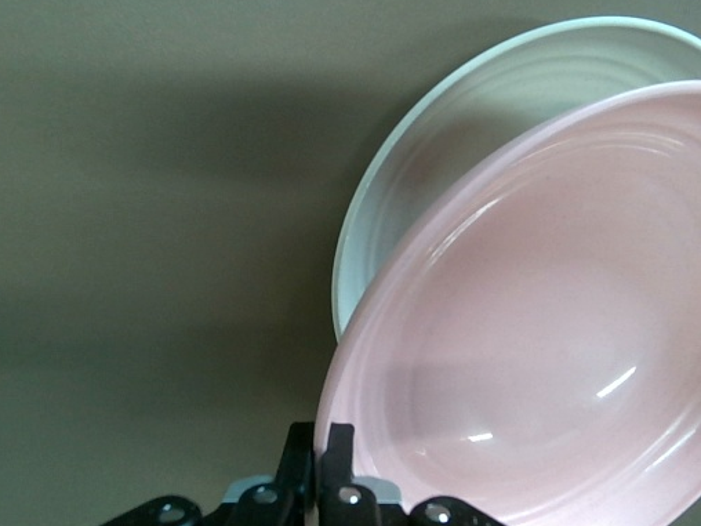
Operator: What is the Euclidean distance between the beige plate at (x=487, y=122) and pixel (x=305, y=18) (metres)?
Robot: 0.077 m
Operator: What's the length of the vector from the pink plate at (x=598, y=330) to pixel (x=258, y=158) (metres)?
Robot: 0.134 m
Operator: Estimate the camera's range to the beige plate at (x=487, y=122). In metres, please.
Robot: 0.204 m
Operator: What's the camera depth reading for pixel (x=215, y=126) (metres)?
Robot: 0.193 m
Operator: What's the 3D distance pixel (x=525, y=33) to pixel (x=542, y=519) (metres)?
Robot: 0.175 m
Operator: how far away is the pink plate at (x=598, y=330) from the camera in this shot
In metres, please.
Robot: 0.176 m
